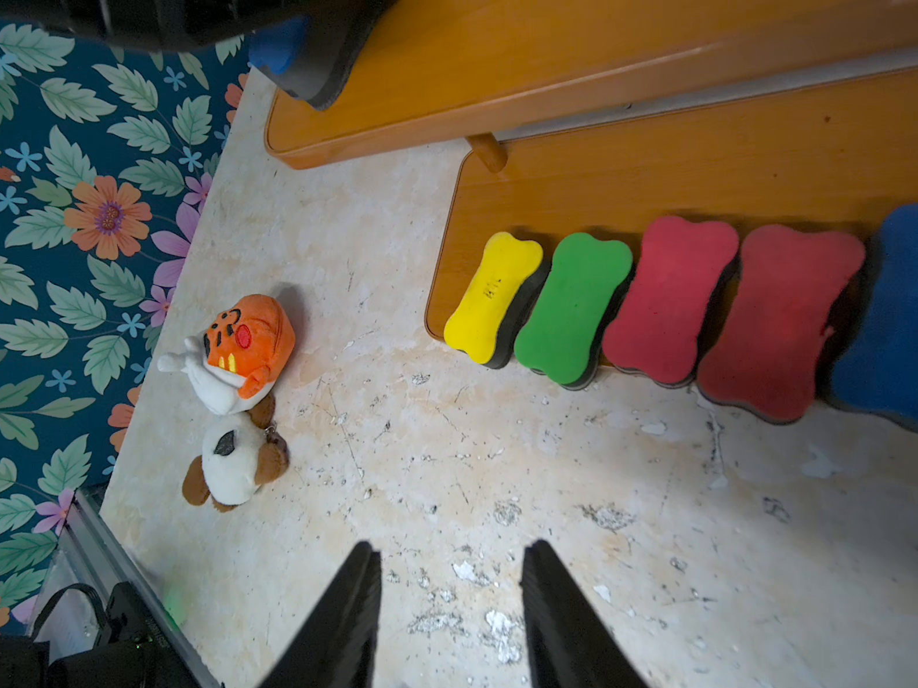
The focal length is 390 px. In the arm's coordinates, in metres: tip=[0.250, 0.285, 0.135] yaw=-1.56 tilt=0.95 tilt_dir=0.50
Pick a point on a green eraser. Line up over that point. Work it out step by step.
Green eraser: at (558, 339)
Spot straight below the gripper: (580, 522)
Offset right in the image ~ 0.007 m, after correcting for the viewing angle (in raw pixels, the point is left of the landing spot)
Offset up in the image ~ 0.080 m
Image right, in the arm's axes = (cos(yaw), sin(yaw)) = (cos(-1.56), sin(-1.56)) = (0.011, -1.000)
Image up, in the arm's axes = (-sin(yaw), cos(yaw)) = (1.000, 0.011)
Move = offset right * image right + offset up * image up = 0.007 * (0.011, -1.000) + 0.080 * (1.000, 0.011) = (0.080, -0.006) m
Goal = tip + move = (0.250, 0.285) + (0.080, -0.006) = (0.330, 0.279) m
Distance to move = sqrt(0.080**2 + (-0.006)**2) = 0.080 m
Lined up before the move (within 0.02 m)? 0.080 >= 0.02, so no
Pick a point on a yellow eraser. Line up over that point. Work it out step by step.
Yellow eraser: at (492, 310)
Spot straight below the gripper: (580, 522)
Offset right in the image ~ -0.027 m
Offset up in the image ~ 0.101 m
Image right, in the arm's axes = (cos(yaw), sin(yaw)) = (cos(-1.56), sin(-1.56)) = (0.011, -1.000)
Image up, in the arm's axes = (-sin(yaw), cos(yaw)) = (1.000, 0.011)
Move = offset right * image right + offset up * image up = -0.027 * (0.011, -1.000) + 0.101 * (1.000, 0.011) = (0.101, 0.028) m
Goal = tip + move = (0.250, 0.285) + (0.101, 0.028) = (0.351, 0.313) m
Distance to move = sqrt(0.101**2 + 0.028**2) = 0.105 m
Lined up before the move (within 0.02 m)? 0.105 >= 0.02, so no
